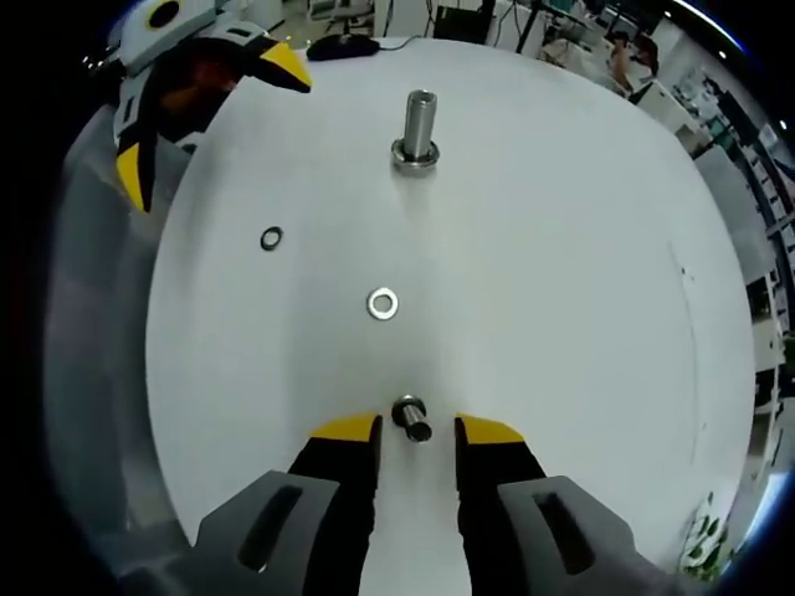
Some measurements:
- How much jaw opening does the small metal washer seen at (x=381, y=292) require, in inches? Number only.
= 0.8
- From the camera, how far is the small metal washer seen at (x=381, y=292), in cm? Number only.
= 16.3
